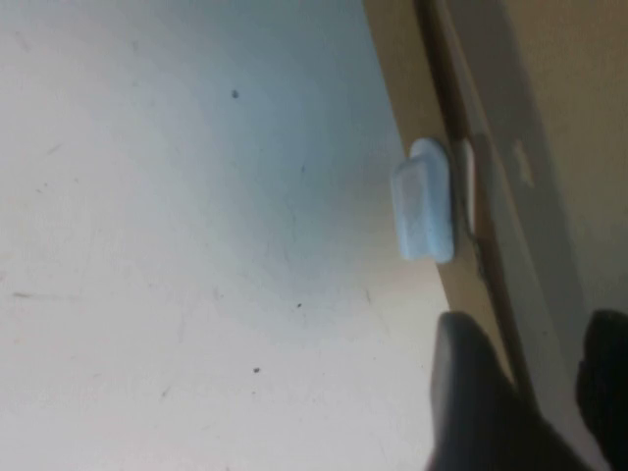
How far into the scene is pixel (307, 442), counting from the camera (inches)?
Its depth is about 11.2 in.
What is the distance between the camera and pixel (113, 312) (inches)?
I'd estimate 9.4 in.
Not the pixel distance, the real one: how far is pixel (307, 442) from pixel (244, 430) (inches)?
approx 1.4 in
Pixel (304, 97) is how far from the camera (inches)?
Somewhere near 11.4 in.
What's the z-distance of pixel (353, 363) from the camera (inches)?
About 11.8 in from the camera.
